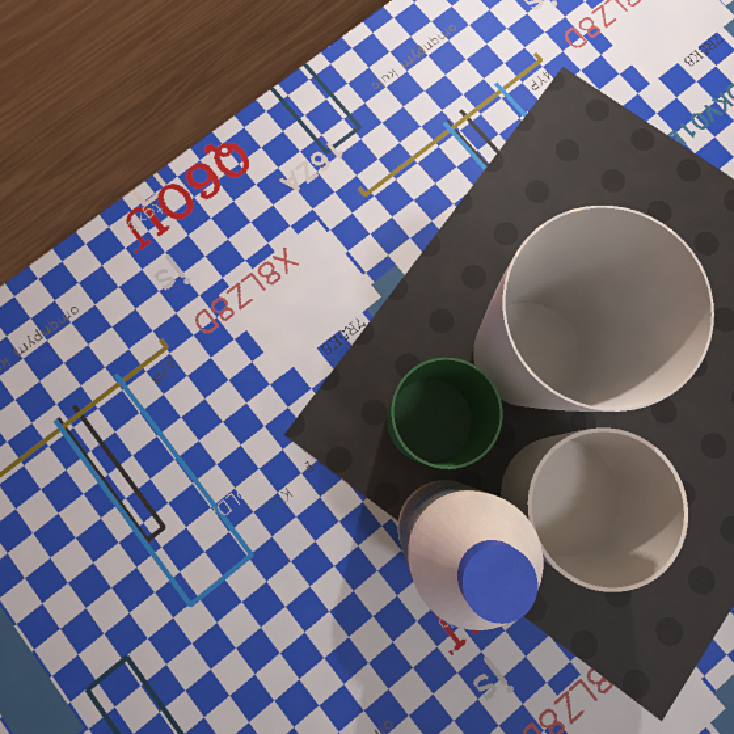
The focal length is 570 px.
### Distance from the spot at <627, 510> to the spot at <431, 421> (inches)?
5

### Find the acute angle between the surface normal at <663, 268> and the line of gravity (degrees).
86

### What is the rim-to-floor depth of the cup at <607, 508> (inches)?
3

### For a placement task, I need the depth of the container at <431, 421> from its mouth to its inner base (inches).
3

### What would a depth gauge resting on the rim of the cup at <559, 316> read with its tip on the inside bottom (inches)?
5

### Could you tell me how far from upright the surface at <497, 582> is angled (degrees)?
90

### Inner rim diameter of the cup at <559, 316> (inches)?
4

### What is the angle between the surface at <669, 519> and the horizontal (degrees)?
88

